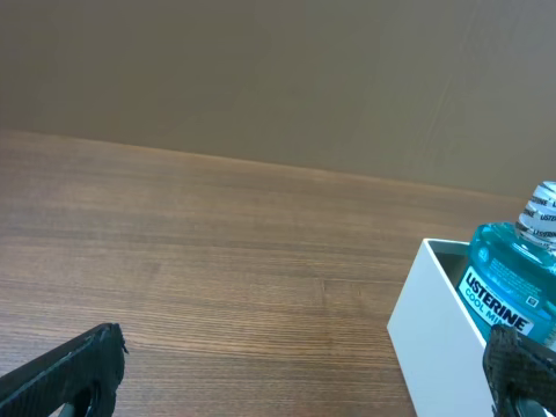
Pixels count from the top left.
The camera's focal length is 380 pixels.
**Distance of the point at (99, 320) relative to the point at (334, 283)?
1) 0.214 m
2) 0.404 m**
1

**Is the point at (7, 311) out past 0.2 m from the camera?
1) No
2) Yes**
2

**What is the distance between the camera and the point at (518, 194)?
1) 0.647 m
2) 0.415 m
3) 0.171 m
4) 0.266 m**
1

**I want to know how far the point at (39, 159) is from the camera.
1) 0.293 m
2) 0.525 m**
2

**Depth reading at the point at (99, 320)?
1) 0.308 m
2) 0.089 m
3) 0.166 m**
1

